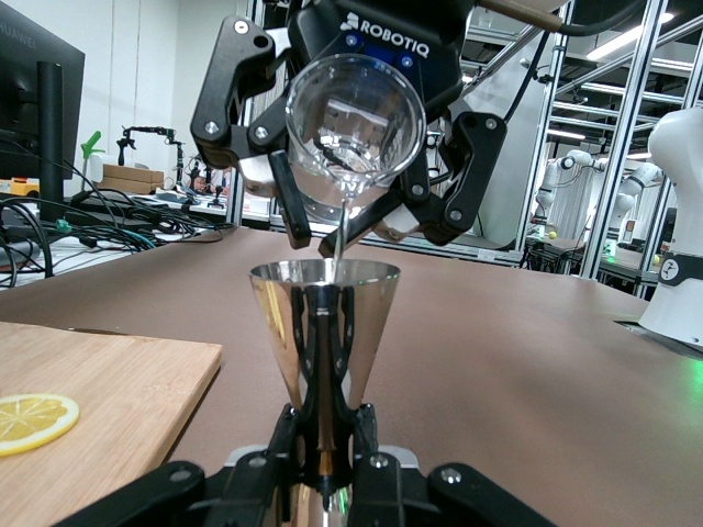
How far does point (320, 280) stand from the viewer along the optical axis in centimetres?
14.4

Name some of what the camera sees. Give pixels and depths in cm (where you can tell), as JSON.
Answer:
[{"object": "jigger", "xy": [325, 329], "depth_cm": 11.2}, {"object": "glass", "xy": [354, 126]}]

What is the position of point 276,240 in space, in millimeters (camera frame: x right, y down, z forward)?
(-227, -78, 1229)

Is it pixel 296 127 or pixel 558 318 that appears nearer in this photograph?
pixel 296 127

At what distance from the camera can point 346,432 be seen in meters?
0.127

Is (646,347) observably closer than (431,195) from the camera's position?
No

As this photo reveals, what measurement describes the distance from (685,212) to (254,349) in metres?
0.732

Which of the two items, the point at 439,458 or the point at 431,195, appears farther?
the point at 439,458

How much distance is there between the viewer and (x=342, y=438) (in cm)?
12.6

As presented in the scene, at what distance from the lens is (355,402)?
0.126 metres

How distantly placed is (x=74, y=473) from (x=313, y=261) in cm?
17.4

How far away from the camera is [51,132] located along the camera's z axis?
843 mm

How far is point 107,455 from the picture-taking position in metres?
0.227

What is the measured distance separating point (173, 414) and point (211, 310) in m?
0.272

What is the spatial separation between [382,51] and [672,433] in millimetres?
423

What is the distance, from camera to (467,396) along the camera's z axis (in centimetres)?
40.2

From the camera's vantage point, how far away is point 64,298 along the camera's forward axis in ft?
1.641

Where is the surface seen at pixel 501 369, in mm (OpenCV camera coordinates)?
(168, 116, 487)
